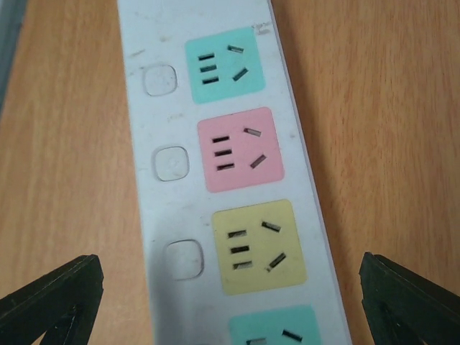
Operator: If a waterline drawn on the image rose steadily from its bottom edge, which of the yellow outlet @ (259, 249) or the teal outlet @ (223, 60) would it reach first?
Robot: the yellow outlet
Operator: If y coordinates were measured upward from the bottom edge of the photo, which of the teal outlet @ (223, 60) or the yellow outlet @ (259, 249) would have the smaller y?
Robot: the yellow outlet
